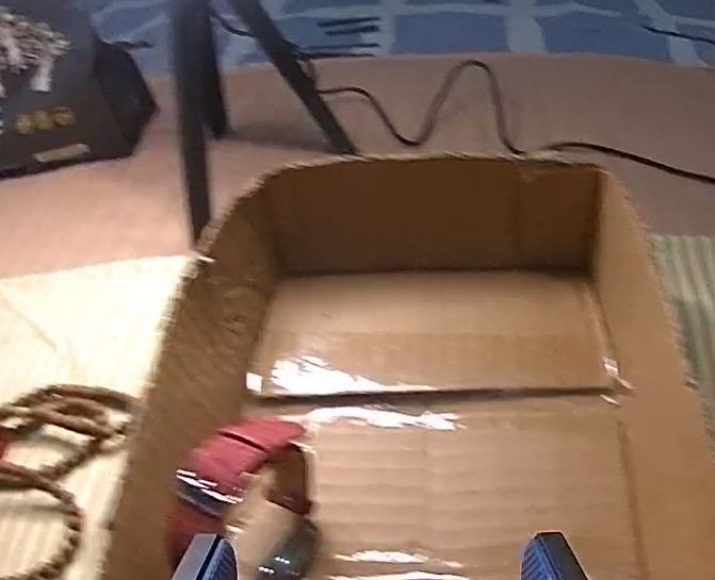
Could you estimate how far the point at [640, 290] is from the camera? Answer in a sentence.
It's 23.5 cm away.
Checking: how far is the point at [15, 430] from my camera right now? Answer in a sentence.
I'd estimate 28.7 cm.
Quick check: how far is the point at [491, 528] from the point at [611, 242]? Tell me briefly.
Estimated: 13.1 cm.
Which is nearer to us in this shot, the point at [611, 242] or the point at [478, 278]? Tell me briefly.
The point at [611, 242], I think.
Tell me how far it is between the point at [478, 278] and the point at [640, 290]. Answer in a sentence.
My estimate is 9.1 cm.
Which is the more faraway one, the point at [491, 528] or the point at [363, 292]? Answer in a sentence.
The point at [363, 292] is further.
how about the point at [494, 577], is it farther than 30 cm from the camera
Nope.
